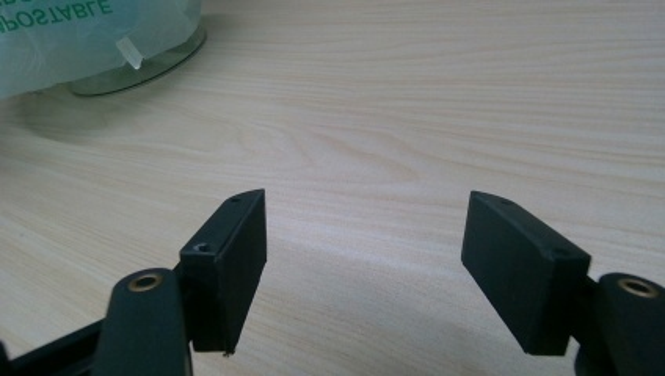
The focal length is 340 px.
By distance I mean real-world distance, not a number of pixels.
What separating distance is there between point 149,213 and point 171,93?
0.133m

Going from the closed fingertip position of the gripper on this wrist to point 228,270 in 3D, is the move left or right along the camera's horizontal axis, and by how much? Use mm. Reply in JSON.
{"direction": "left", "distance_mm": 30}

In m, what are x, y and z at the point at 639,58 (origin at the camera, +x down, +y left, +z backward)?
(-0.072, -0.170, -0.188)

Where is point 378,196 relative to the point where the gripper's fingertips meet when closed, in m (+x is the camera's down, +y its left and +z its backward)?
(-0.002, -0.013, -0.046)

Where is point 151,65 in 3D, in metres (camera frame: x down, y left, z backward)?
(-0.108, 0.158, -0.297)

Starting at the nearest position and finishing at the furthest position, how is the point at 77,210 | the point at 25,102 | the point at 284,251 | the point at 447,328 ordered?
the point at 447,328
the point at 284,251
the point at 77,210
the point at 25,102

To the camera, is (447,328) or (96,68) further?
(96,68)

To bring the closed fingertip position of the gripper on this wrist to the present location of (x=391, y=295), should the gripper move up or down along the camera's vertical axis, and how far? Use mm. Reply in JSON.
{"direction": "down", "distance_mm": 33}

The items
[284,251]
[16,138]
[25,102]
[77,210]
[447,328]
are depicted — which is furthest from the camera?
[25,102]

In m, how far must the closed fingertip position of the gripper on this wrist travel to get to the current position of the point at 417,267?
0.039

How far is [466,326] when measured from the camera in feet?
0.371

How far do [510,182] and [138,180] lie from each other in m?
0.202

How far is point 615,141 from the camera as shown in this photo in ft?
0.500

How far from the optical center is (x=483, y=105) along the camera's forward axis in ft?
0.614

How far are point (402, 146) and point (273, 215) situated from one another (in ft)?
0.246

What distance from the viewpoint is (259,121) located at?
221 mm

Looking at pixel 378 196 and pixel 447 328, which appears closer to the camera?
pixel 447 328

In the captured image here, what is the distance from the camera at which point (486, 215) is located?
0.086m

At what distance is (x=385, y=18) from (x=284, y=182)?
194 mm

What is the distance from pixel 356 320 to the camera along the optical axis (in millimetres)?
122

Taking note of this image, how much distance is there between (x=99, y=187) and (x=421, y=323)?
20.2cm

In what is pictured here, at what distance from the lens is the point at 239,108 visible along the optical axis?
0.779 ft

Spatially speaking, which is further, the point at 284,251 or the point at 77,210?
the point at 77,210

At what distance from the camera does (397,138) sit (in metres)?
0.184

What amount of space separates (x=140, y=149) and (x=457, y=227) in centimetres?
20.5

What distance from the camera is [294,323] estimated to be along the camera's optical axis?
12.6 cm

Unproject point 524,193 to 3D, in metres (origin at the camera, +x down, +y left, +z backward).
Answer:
(0.002, -0.082, -0.144)
